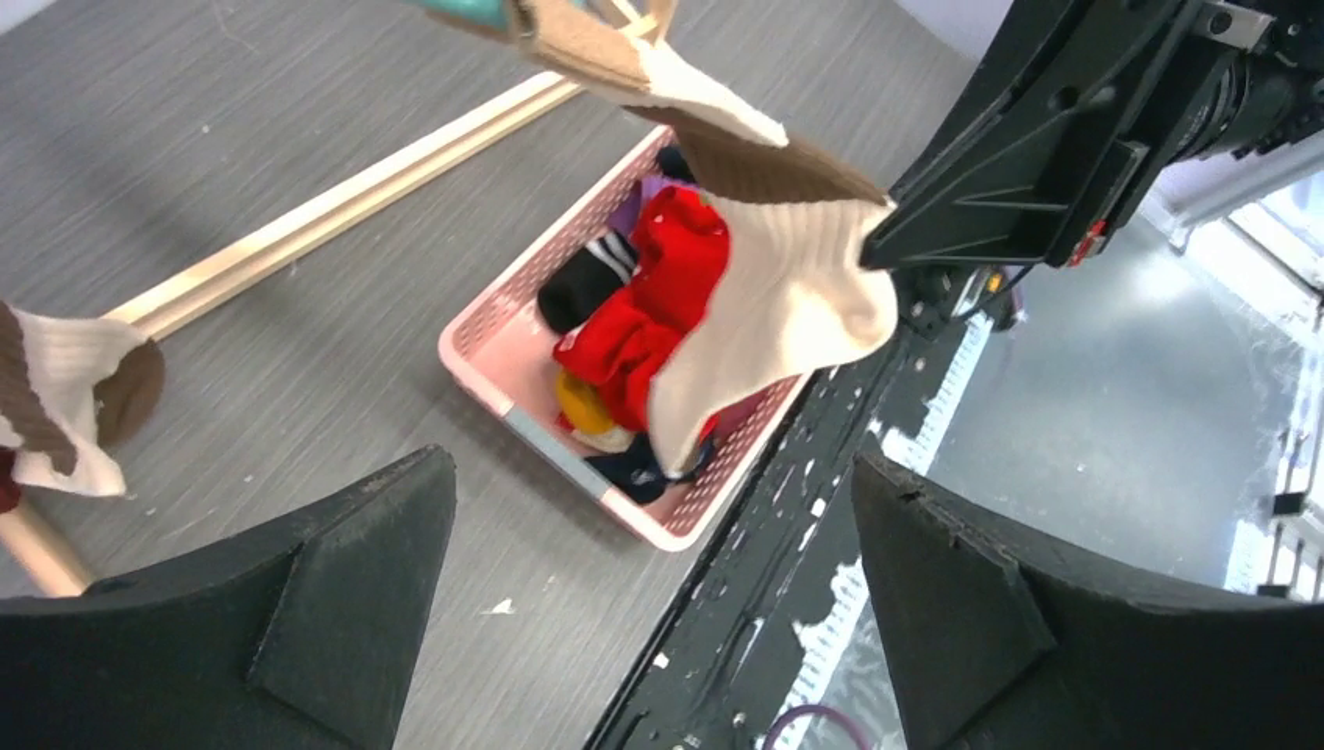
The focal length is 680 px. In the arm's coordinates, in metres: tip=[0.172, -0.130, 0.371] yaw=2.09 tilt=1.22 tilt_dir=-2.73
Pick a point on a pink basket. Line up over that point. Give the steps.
Pink basket: at (498, 342)
Going straight down, the gripper lands at: (517, 566)
Offset right in the image ≈ -0.026 m
Offset up in the image ≈ 0.164 m
Image right, in the arm's axes = (cos(yaw), sin(yaw)) = (cos(2.09), sin(2.09)) = (-0.496, 0.868)
Image up, in the arm's axes = (-sin(yaw), cos(yaw)) = (-0.868, -0.496)
Move = offset right · image right + offset up · image up = -0.026 · (-0.496, 0.868) + 0.164 · (-0.868, -0.496) = (-0.129, -0.104) m
Goal = tip + move = (0.172, -0.130) + (-0.129, -0.104) = (0.043, -0.234) m
Length of the move = √((-0.129)² + (-0.104)²) = 0.166 m
Lined up before moving (within 0.02 m)? 0.166 ≥ 0.02, so no
